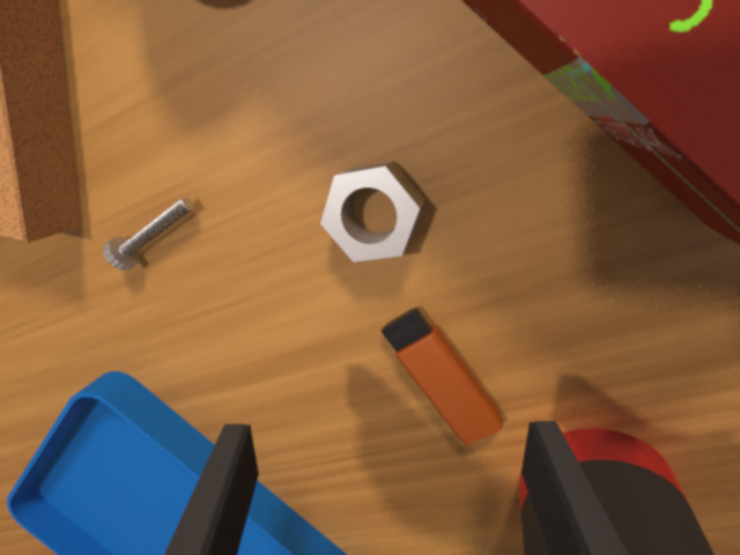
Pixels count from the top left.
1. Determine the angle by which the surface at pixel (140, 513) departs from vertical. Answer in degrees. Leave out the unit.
90
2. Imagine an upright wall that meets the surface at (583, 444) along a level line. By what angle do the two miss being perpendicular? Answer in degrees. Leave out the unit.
90
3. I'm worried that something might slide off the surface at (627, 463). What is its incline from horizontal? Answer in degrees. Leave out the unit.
89
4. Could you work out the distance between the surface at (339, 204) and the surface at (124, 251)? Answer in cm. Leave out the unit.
8.3
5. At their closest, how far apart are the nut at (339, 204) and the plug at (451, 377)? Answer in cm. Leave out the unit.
2.0
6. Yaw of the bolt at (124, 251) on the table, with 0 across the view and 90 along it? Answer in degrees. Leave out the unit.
33
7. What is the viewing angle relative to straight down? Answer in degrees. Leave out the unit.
24
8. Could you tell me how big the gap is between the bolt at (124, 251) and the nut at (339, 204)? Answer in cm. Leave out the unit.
4.7
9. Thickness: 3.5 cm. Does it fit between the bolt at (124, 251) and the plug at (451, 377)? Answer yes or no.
Yes
